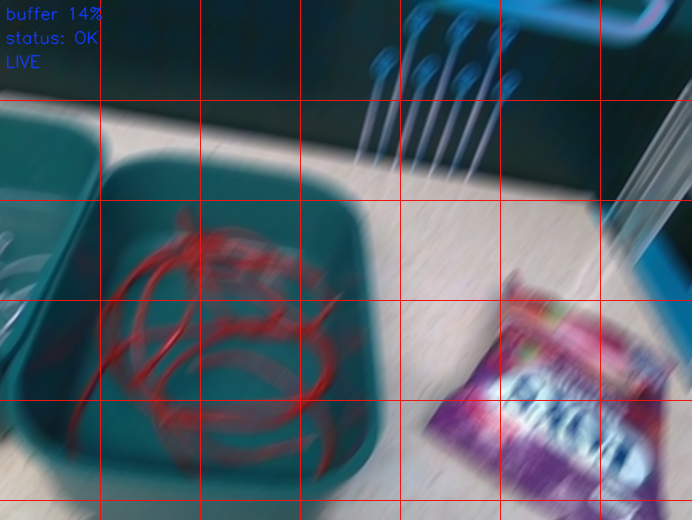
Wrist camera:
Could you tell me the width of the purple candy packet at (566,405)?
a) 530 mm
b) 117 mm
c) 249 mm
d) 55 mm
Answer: b
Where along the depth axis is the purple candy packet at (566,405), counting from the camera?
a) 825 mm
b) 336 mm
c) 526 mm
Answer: b
